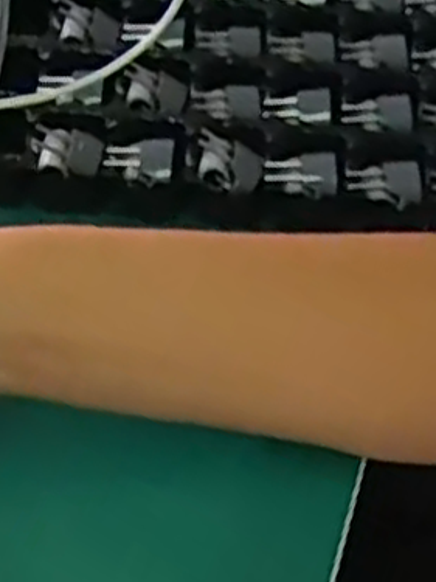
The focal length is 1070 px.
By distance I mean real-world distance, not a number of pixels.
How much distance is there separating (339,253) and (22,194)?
0.482 ft

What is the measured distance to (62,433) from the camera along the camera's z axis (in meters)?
0.35

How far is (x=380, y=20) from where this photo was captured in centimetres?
49.7

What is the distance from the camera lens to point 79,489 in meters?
0.34

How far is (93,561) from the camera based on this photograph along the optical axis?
13.45 inches

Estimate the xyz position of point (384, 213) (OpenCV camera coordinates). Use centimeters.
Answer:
(6.4, -3.0, 42.8)

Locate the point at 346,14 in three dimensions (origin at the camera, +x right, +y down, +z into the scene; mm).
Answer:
(58, -126, 496)

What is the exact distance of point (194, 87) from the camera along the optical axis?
0.46 meters

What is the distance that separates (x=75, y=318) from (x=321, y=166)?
160 millimetres

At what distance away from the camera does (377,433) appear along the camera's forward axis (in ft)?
1.21

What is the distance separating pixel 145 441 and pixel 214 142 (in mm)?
138

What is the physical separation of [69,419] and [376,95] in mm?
210

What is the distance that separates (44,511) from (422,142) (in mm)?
219

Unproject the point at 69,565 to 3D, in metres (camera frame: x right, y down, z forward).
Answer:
(-0.047, 0.087, 0.339)

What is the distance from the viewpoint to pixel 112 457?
349mm

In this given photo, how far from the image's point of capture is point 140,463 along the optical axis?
351 millimetres

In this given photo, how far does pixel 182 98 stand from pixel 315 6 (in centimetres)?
8.4

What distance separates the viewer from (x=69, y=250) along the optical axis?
1.012 feet
